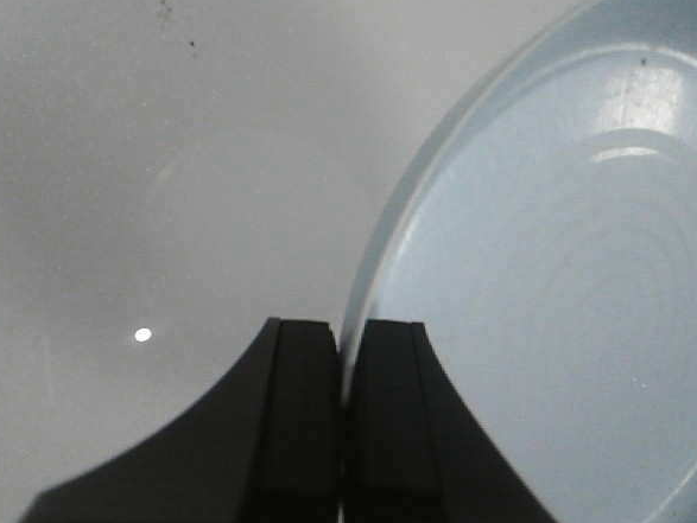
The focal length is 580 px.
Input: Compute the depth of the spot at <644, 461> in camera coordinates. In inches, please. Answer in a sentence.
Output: The z-distance from the camera to the spot at <644, 461> is 7.0 inches.
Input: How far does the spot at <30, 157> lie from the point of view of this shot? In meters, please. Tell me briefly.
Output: The spot at <30, 157> is at a depth of 0.220 meters.
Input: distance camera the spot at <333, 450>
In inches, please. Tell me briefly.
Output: The spot at <333, 450> is at a depth of 3.2 inches.
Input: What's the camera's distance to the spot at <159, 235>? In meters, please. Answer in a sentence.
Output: From the lens, the spot at <159, 235> is about 0.244 meters away.
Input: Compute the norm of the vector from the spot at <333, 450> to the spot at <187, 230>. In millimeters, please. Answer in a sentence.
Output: Taking depth into account, the spot at <333, 450> and the spot at <187, 230> are 185 millimeters apart.
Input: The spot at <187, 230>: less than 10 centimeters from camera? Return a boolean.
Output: False
